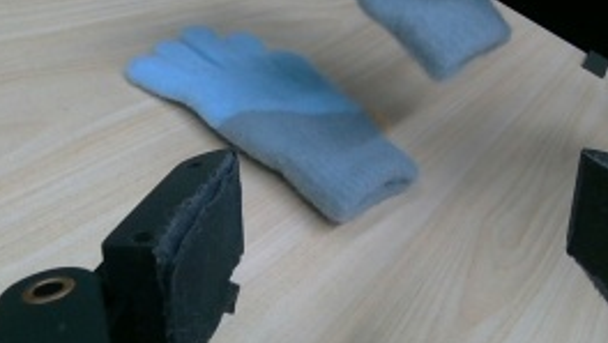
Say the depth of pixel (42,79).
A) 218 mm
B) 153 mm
A
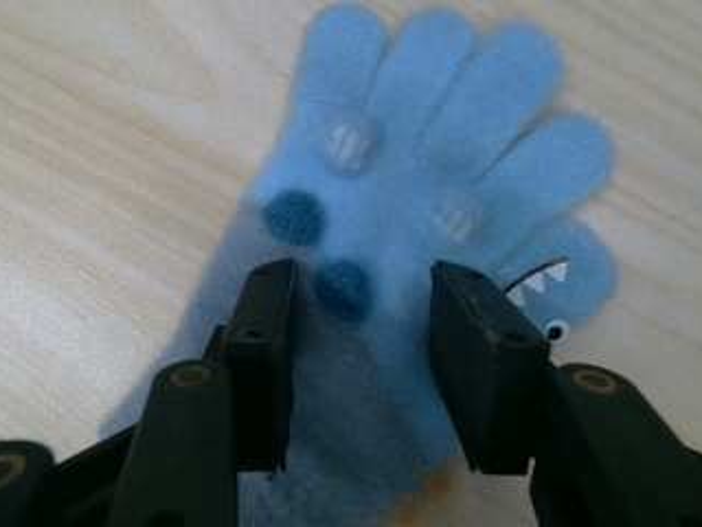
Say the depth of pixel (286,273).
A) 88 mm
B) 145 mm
A
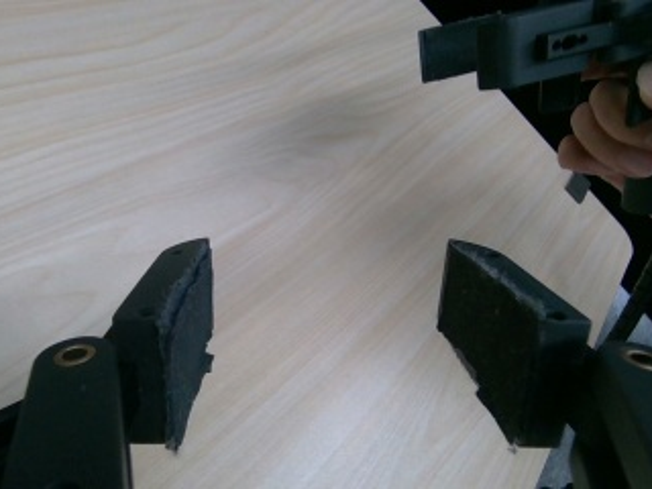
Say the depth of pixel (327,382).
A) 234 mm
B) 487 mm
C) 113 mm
A
